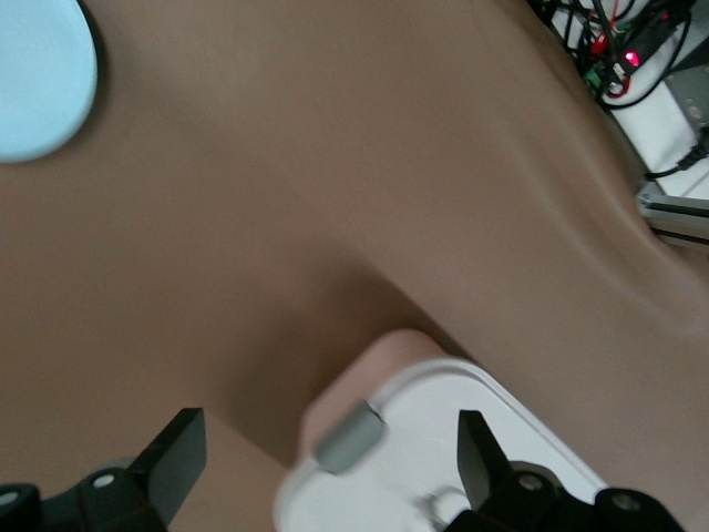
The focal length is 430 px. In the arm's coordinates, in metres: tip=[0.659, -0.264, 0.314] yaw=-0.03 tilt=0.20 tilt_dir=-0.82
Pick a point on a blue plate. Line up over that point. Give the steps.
Blue plate: at (33, 77)
Spot straight below the gripper: (306, 262)
Error right in the picture: about -0.240 m
Error up in the picture: about 0.186 m
Picture right, in the arm's axes = (cos(yaw), sin(yaw)) = (cos(-0.03), sin(-0.03)) = (1.000, -0.030)
Picture up, in the arm's axes = (-sin(yaw), cos(yaw)) = (0.030, 1.000)
Move = error right * picture right + error up * picture up = -0.240 * (1.000, -0.030) + 0.186 * (0.030, 1.000) = (-0.234, 0.193) m
New position = tip + move = (0.659, -0.264) + (-0.234, 0.193) = (0.425, -0.071) m
Distance to move = sqrt((-0.234)^2 + 0.193^2) = 0.303 m
Already lined up (within 0.02 m)? 0.303 >= 0.02, so no
